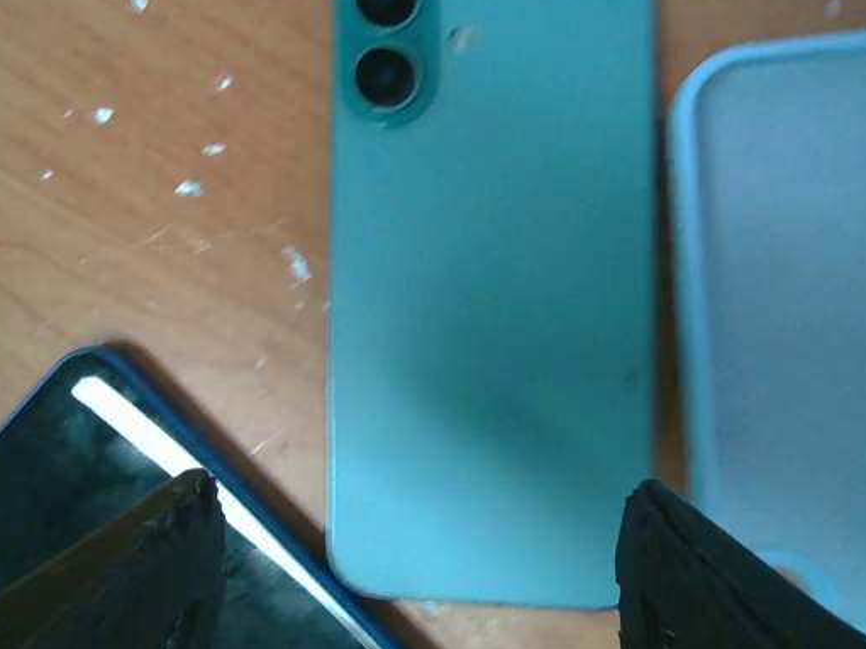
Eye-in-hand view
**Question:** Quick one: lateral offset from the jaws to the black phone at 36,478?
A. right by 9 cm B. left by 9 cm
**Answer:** B

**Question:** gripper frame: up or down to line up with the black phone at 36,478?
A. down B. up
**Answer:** A

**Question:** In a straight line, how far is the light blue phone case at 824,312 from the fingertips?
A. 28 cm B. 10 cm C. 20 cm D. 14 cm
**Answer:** B

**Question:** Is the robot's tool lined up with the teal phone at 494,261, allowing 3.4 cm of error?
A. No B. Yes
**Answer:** B

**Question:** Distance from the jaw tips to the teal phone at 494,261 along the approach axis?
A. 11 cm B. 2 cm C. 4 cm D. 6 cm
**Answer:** D

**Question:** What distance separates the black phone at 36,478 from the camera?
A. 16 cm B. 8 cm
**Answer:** A

